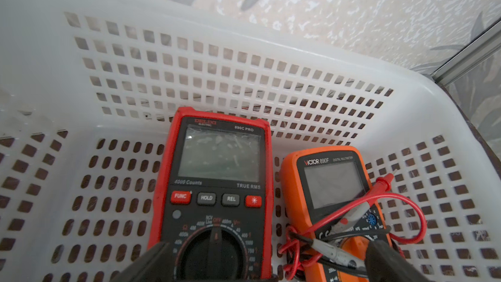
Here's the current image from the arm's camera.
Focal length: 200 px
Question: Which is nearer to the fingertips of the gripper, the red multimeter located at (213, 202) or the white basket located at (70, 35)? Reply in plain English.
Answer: Given the red multimeter located at (213, 202) and the white basket located at (70, 35), the closer one to the gripper is the red multimeter.

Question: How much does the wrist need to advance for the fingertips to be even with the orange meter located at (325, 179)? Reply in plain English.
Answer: Looking down the gripper's axis, the fingertips are behind the orange meter located at (325, 179) by 76 millimetres.

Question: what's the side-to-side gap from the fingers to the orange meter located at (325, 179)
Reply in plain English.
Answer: Lining my fingers up with the orange meter located at (325, 179) takes a sideways move of 48 millimetres to the right.

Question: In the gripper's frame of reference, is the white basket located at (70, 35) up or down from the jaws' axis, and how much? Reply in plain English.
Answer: The up/down offset of the white basket located at (70, 35) from the tool axis, in the gripper frame, is 85 millimetres up.

